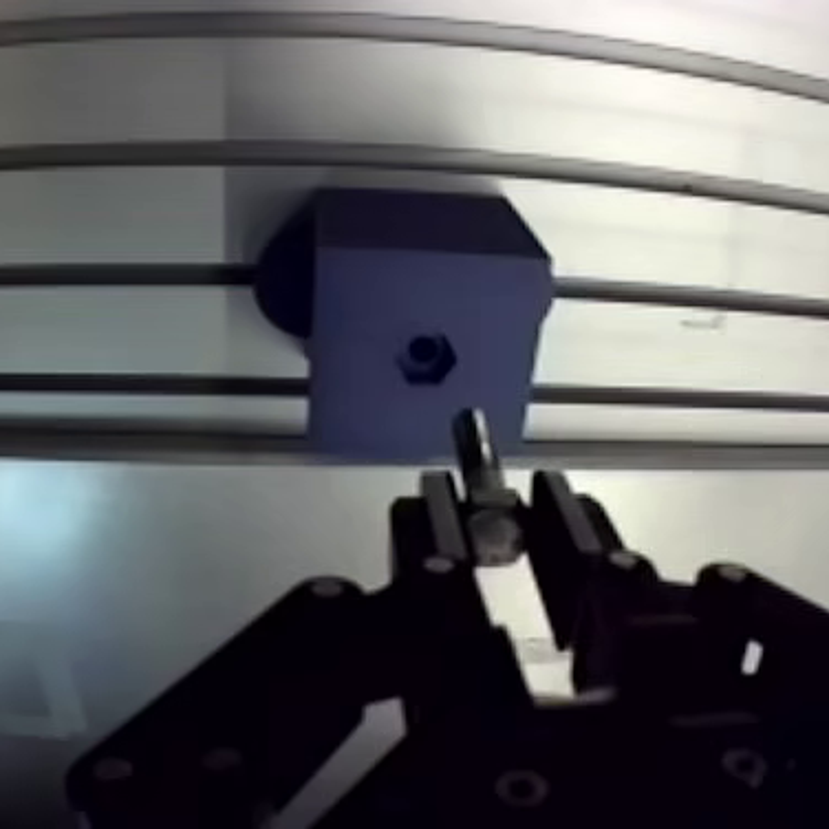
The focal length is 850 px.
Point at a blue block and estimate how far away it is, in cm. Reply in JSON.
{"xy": [402, 274], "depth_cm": 26.0}
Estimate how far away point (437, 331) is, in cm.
26.9
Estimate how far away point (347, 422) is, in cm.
28.4
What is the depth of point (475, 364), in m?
0.275
